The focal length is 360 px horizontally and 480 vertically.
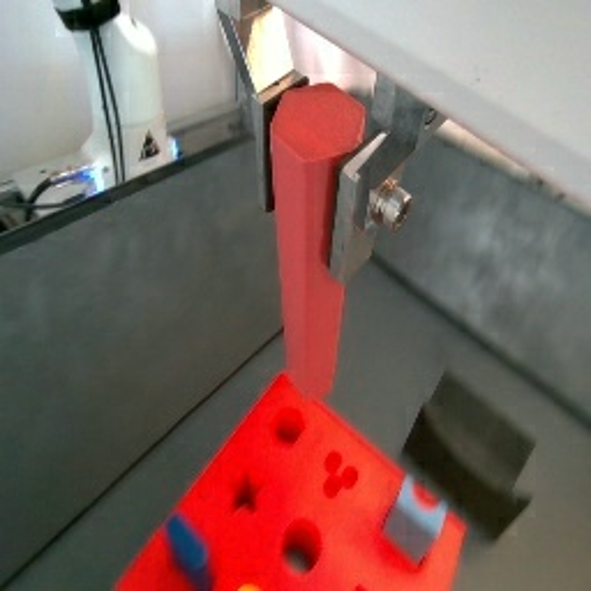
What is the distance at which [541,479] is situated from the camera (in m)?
0.45

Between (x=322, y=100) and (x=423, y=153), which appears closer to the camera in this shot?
(x=322, y=100)

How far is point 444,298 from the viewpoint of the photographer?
0.60 meters

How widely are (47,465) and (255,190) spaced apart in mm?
352

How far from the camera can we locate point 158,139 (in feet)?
1.94

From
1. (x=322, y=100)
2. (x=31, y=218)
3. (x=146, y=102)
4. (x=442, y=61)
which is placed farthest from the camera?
(x=31, y=218)

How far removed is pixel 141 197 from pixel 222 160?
4.78 inches

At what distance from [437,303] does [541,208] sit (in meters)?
0.19

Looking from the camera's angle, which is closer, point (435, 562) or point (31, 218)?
point (435, 562)

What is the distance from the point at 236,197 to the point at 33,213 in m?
0.37

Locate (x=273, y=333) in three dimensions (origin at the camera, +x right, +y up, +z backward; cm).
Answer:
(-2.2, -3.9, -53.1)

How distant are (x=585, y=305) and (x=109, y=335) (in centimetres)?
64.5

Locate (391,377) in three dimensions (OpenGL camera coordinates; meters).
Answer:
(0.148, -0.086, -0.520)

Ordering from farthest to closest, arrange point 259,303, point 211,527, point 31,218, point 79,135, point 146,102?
point 79,135 > point 31,218 > point 146,102 > point 259,303 > point 211,527

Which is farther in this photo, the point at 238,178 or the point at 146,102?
the point at 146,102

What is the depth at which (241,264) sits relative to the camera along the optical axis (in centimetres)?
50.4

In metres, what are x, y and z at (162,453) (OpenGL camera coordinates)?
(-0.147, -0.136, -0.420)

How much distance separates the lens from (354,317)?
1.907ft

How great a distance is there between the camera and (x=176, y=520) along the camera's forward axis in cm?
28.5

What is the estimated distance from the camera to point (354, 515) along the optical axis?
0.35 metres

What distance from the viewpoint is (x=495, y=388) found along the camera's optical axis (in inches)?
20.75

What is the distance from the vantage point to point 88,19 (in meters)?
0.46

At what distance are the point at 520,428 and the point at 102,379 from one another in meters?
0.50
